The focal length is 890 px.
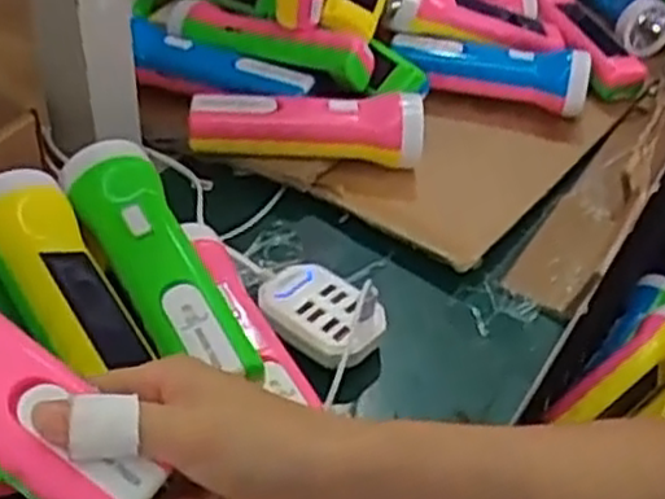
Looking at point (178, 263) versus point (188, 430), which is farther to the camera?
point (178, 263)

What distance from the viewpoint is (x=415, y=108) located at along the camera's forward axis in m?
0.626

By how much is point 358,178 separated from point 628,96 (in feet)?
0.888

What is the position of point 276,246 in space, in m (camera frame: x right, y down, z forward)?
(-0.036, -0.002, 0.592)

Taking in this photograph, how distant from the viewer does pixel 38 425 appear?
318mm

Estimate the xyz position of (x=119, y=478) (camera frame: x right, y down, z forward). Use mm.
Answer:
(-76, 82, 326)

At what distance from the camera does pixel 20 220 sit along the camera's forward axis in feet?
1.443

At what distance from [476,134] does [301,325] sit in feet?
0.873

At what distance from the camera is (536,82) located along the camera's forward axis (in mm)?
707

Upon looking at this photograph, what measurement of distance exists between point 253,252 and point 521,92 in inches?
10.77

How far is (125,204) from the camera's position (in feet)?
1.555

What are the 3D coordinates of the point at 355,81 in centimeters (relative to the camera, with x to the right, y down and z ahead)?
(1.7, -12.4, 66.1)

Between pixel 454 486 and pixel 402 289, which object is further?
pixel 402 289

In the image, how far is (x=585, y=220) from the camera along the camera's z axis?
629 millimetres

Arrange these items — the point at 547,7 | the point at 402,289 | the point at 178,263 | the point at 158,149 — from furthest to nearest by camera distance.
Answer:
1. the point at 547,7
2. the point at 158,149
3. the point at 402,289
4. the point at 178,263

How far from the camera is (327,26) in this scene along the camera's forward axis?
656 millimetres

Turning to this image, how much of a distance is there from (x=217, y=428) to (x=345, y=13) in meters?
0.415

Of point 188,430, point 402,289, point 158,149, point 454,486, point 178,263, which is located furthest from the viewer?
point 158,149

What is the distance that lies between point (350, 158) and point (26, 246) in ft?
0.849

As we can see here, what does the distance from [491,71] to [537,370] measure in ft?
0.918

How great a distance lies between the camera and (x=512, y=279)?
58.2cm

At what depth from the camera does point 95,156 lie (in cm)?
48.7

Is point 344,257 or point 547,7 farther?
point 547,7
